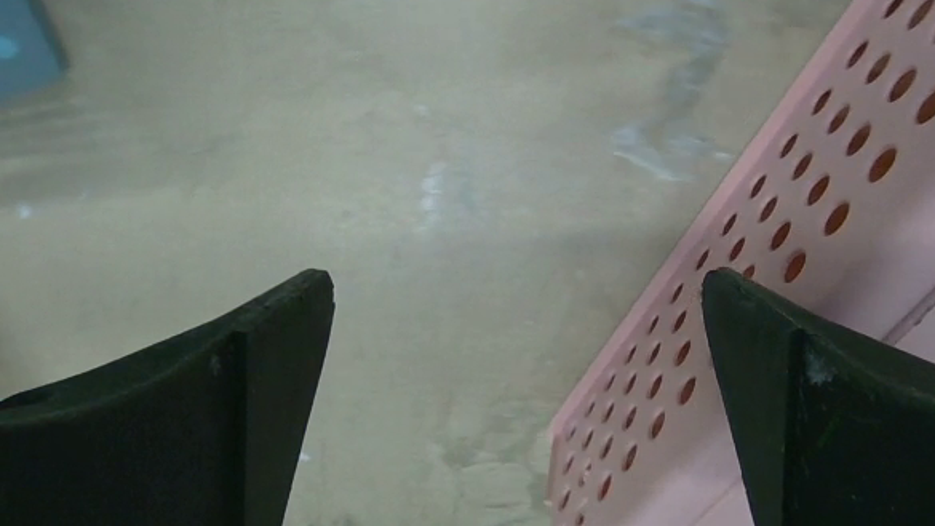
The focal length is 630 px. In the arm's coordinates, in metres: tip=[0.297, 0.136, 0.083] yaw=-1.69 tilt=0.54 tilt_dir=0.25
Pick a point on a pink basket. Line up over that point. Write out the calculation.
Pink basket: at (871, 199)
Where the gripper would land: (563, 182)
Offset right in the image ~ 0.075 m
Offset up in the image ~ 0.025 m (as if seen from straight overhead; perspective puts the point's pixel below the landing spot)
Image right, in the arm's axes = (cos(yaw), sin(yaw)) = (cos(-1.69), sin(-1.69)) = (-0.119, -0.993)
Image up, in the arm's axes = (-sin(yaw), cos(yaw)) = (0.993, -0.119)
Move = offset right * image right + offset up * image up = 0.075 * (-0.119, -0.993) + 0.025 * (0.993, -0.119) = (0.016, -0.077) m
New position = tip + move = (0.297, 0.136) + (0.016, -0.077) = (0.313, 0.059) m
Distance to move = sqrt(0.016**2 + (-0.077)**2) = 0.079 m
Lined up before the move (within 0.02 m)? 0.079 >= 0.02, so no
